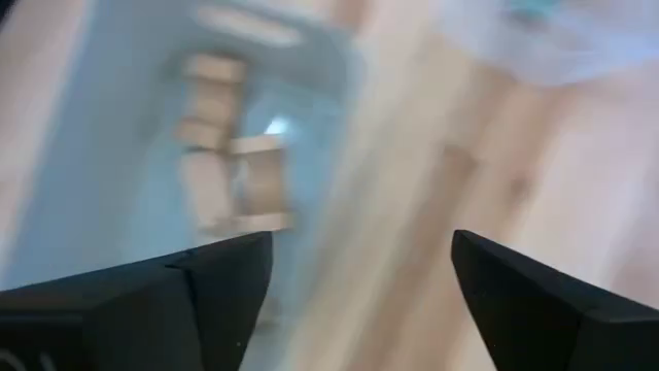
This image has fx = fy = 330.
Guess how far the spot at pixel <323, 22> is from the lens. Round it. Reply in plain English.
In this image, the depth of the spot at pixel <323, 22> is roughly 25 centimetres.
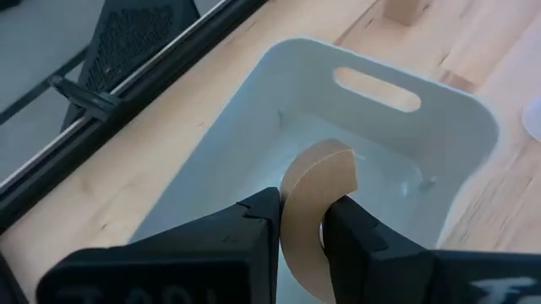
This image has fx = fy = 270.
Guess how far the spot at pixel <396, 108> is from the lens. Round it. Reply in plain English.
In this image, the depth of the spot at pixel <396, 108> is roughly 18 centimetres.
